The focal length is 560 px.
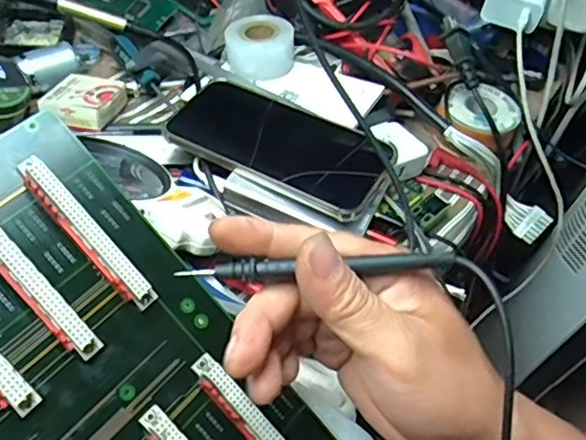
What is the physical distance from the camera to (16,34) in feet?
1.76

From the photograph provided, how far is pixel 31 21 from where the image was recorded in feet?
1.82

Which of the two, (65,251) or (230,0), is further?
(230,0)

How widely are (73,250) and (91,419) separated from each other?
81mm

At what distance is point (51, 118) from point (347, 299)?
180 millimetres

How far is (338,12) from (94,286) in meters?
0.34

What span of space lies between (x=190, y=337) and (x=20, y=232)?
9.9 centimetres

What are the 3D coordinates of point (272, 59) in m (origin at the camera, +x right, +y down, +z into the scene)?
(-0.018, -0.138, 0.487)

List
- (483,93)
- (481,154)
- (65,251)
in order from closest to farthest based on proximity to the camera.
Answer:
1. (65,251)
2. (481,154)
3. (483,93)

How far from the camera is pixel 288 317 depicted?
0.25 m

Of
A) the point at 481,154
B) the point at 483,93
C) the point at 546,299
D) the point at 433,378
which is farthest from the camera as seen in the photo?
the point at 546,299

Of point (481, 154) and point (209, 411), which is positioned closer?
point (209, 411)

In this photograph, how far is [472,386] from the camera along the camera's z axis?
0.784ft

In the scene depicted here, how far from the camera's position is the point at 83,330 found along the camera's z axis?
0.852ft

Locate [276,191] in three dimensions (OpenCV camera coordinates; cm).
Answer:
(-1.2, -2.0, 39.1)

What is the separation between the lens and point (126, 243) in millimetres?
289

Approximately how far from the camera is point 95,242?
0.894 ft

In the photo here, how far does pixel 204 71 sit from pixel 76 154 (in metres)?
0.23

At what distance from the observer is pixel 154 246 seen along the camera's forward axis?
0.30 m

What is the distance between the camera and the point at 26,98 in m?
0.45

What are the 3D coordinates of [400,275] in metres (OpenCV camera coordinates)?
(0.047, 0.024, 0.248)

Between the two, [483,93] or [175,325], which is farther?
[483,93]
